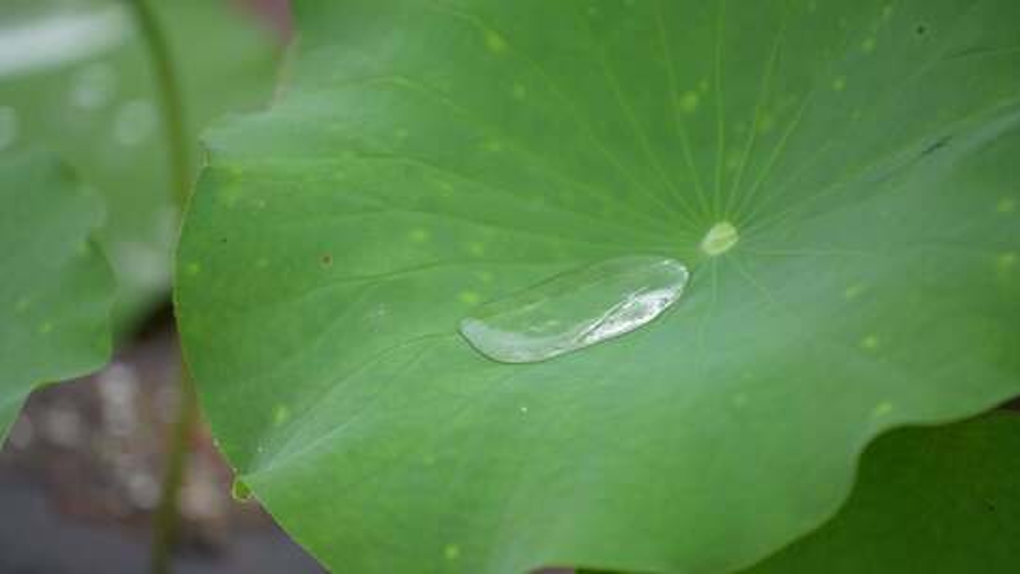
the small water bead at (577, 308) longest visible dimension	7.0 cm
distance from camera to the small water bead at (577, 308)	55.6 cm
